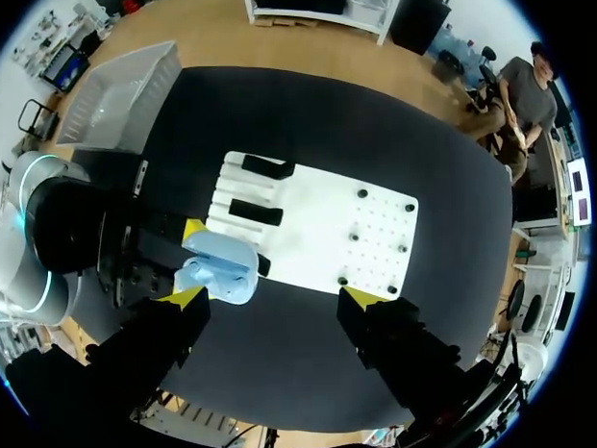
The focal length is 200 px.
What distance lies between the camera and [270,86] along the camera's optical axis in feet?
0.935

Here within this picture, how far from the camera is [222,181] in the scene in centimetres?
26.5

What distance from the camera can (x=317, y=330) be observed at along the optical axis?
0.869 feet

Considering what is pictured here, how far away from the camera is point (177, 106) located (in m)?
0.276

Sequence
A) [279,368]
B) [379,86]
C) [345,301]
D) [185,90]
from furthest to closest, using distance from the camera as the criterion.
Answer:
1. [379,86]
2. [185,90]
3. [279,368]
4. [345,301]

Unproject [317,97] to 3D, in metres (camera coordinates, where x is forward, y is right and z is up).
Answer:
(0.286, 0.035, 0.206)

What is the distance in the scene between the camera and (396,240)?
0.271 m

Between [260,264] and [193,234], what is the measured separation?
0.409 ft

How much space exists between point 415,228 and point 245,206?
0.822ft

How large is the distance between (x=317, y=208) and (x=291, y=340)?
19.4cm

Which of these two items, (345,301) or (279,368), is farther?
(279,368)

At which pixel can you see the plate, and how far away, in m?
[314,235], 0.267 m

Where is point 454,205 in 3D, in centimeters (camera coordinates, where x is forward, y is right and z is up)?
(28.4, 27.9, 3.0)

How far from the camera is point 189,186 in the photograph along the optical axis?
26.9cm

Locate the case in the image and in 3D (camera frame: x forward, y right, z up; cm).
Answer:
(219,267), at (11.6, -4.8, -2.7)

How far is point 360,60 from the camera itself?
1105 millimetres

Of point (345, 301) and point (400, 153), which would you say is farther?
point (400, 153)

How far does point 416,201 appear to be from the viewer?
0.275 metres

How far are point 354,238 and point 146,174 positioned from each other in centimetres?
34.3
